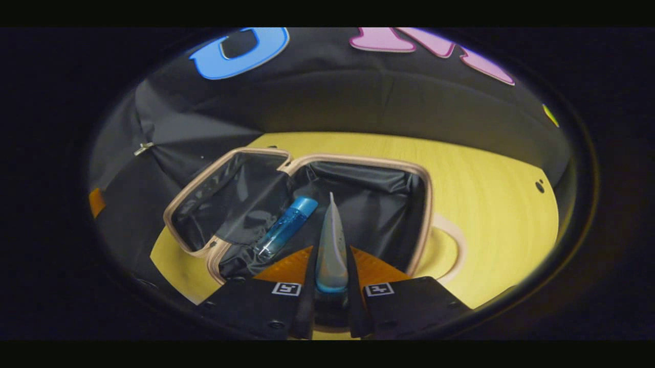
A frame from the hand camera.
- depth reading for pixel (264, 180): 10.0 inches.
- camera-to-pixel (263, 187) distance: 9.4 inches.
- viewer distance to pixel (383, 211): 9.2 inches.
